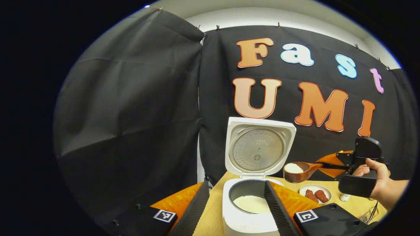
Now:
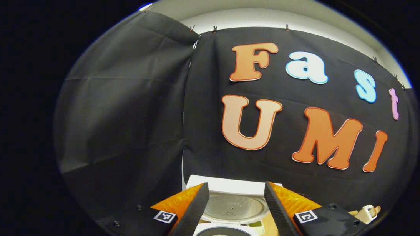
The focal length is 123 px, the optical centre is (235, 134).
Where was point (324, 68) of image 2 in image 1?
[310, 54]
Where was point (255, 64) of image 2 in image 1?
[257, 54]
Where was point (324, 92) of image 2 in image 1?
[312, 71]
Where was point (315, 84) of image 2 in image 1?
[304, 66]
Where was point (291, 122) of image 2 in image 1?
[290, 94]
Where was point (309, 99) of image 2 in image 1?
[301, 77]
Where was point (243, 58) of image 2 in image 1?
[247, 50]
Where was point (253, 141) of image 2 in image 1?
[261, 111]
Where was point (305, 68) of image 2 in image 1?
[295, 55]
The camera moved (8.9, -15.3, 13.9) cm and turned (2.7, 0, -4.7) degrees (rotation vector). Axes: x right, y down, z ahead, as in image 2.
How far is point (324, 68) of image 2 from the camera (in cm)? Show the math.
Same point in image 1: (310, 54)
Lens distortion: too large to triangulate
Depth by eye ≈ 41.1 cm
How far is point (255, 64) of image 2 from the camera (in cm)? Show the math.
Same point in image 1: (257, 54)
Lens distortion: too large to triangulate
Depth by eye ≈ 56.2 cm
